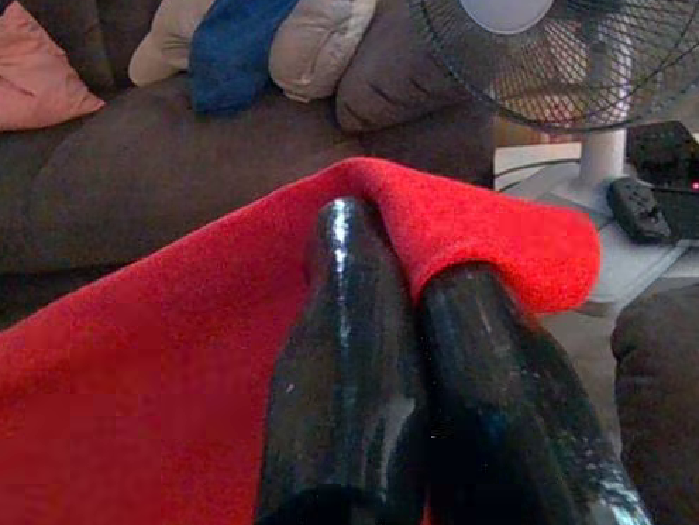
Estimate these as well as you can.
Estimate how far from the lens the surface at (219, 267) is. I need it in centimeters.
Maybe 11.3 cm.

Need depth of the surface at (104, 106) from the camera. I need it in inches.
I'd say 49.3 in.

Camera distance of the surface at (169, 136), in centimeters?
Maybe 103.5 cm.

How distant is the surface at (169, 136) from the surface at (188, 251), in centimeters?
Best guess: 99.7 cm.

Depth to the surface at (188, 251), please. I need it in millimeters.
I'd say 114 mm.

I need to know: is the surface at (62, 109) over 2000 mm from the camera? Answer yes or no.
No.

